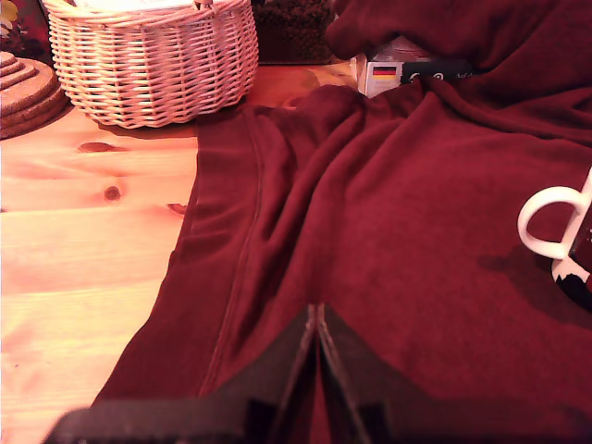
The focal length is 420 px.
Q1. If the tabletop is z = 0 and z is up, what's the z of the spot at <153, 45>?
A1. About 77mm

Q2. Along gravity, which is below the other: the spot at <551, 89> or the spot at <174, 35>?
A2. The spot at <551, 89>

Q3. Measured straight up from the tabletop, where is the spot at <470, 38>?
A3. About 54mm

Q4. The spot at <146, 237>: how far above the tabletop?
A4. About 0mm

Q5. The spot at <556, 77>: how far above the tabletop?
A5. About 27mm

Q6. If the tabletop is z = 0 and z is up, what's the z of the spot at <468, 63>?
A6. About 28mm

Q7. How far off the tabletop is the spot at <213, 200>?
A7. About 0mm

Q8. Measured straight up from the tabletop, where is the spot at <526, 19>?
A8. About 75mm

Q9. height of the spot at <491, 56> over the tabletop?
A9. About 37mm

